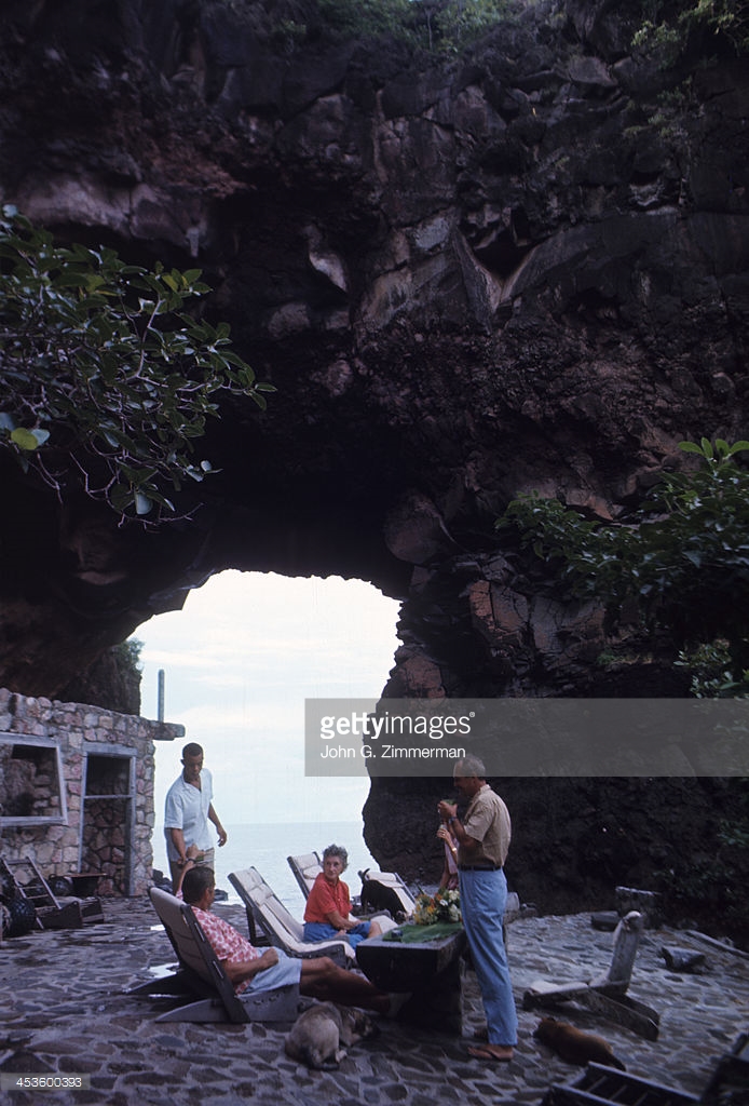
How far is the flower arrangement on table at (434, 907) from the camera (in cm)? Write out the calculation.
Edges: (413, 913), (461, 913)
Physical span ≈ 35.3 cm
Apparent span = 461 − 413 = 48 px
Focal length ≈ 760 px
Depth = focal length × physical span ÷ apparent span = 760 × 35.3 ÷ 48 = 558.9 cm
